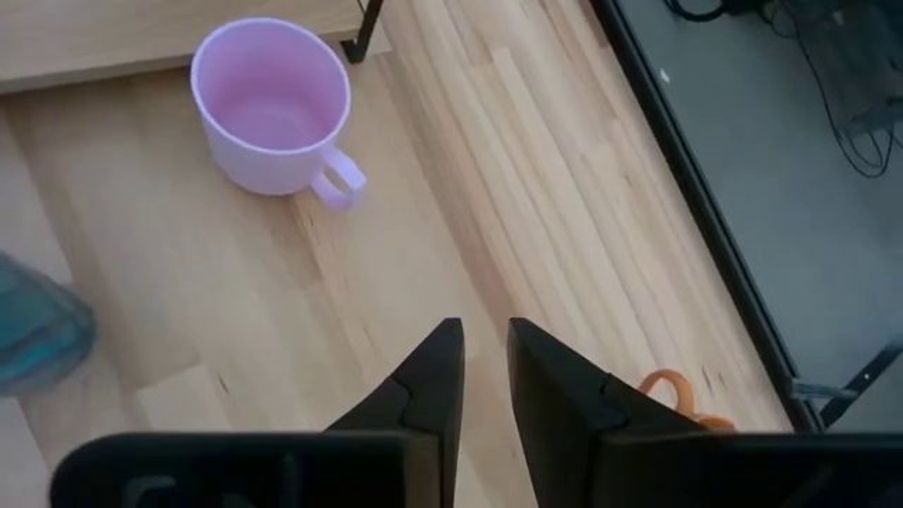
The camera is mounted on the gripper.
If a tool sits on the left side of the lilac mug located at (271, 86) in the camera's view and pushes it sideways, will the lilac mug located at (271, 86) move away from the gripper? no
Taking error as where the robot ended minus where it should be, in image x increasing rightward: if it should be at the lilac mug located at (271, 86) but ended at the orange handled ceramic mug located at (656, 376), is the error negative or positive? positive
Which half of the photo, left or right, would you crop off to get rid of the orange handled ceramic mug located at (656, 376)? right
